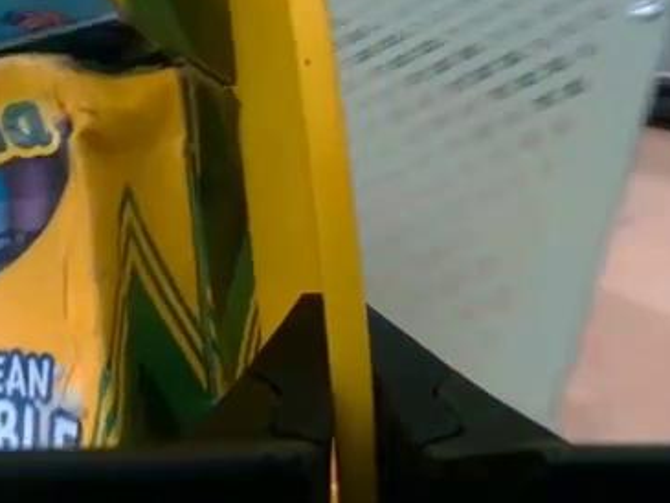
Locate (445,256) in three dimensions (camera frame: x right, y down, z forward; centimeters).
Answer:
(3.7, 0.1, 21.1)

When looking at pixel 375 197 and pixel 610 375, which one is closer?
pixel 375 197

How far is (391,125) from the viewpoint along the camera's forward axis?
23.7 centimetres

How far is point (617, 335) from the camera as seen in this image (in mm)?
314

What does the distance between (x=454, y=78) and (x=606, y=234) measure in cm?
8.3

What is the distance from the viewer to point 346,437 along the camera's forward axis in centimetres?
7.3

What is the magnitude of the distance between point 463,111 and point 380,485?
0.594 feet

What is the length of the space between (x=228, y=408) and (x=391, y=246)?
0.157m

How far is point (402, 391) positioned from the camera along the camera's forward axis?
7.1 cm

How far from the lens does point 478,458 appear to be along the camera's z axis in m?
0.051

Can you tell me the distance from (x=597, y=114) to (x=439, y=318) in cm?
9.1

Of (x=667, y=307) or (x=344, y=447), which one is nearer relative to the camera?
(x=344, y=447)

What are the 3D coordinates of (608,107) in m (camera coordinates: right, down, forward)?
(0.094, -0.050, 0.214)

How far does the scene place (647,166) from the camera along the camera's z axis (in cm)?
34.1

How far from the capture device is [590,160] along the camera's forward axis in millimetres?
209

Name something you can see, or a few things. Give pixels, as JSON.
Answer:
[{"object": "pale green mesh riser", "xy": [485, 133]}, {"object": "yellow basket", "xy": [292, 112]}]

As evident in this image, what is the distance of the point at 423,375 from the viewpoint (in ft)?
0.247

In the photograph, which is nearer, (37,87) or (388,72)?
(37,87)
